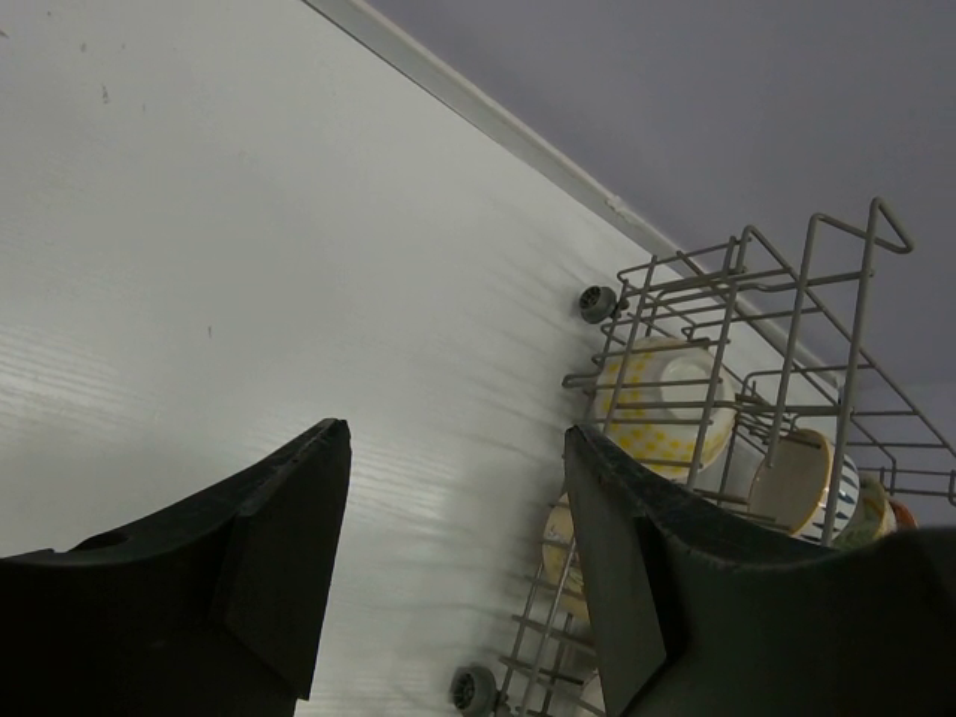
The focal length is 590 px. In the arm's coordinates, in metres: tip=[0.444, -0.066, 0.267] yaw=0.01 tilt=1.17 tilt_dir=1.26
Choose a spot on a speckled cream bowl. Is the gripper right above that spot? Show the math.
Speckled cream bowl: at (652, 441)
Spot straight below the gripper: (224, 451)
Offset right in the image ~ 0.286 m
Offset up in the image ~ 0.009 m
Image right, in the arm's axes = (cos(yaw), sin(yaw)) = (cos(0.01), sin(0.01)) = (1.000, 0.010)
Image up, in the arm's axes = (-sin(yaw), cos(yaw)) = (-0.010, 1.000)
Move = offset right * image right + offset up * image up = 0.286 * (1.000, 0.010) + 0.009 * (-0.010, 1.000) = (0.286, 0.012) m
Goal = tip + move = (0.444, -0.066) + (0.286, 0.012) = (0.730, -0.054) m
Length of the move = sqrt(0.286**2 + 0.012**2) = 0.286 m
Lined up (within 0.02 m)? 0.286 >= 0.02, so no
